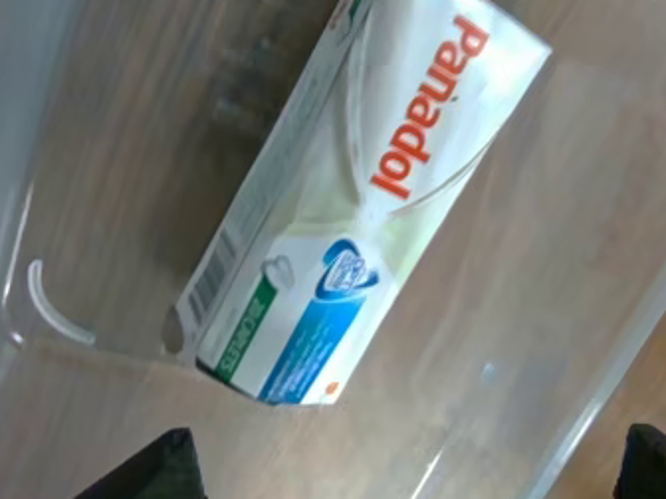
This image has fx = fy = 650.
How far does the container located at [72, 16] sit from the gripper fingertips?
14.4 cm from the fingertips.
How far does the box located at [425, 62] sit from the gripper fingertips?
9.7 cm from the fingertips.
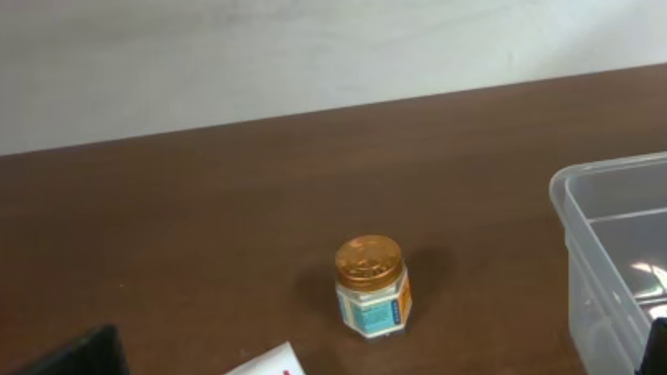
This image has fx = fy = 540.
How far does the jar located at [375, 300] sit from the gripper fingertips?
21.8 cm from the fingertips.
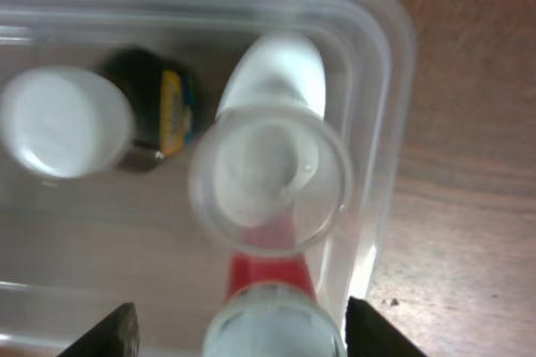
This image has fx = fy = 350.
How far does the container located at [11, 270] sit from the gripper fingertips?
22.9 cm from the fingertips.
